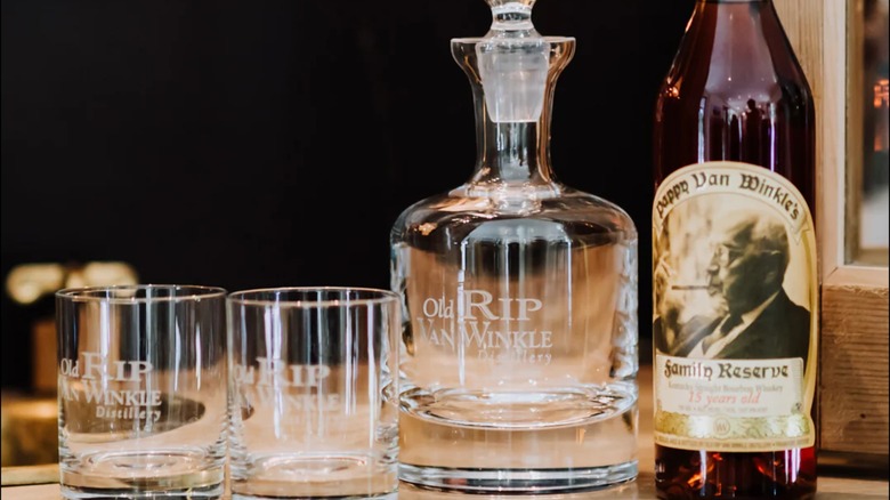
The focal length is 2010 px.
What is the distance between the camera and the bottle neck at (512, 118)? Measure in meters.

1.009

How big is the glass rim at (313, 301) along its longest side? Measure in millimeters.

80

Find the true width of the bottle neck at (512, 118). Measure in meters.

0.037

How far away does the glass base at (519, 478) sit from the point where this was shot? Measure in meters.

0.984

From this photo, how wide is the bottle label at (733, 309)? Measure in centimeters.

7.5

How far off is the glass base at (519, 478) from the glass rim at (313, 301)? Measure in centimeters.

14.1

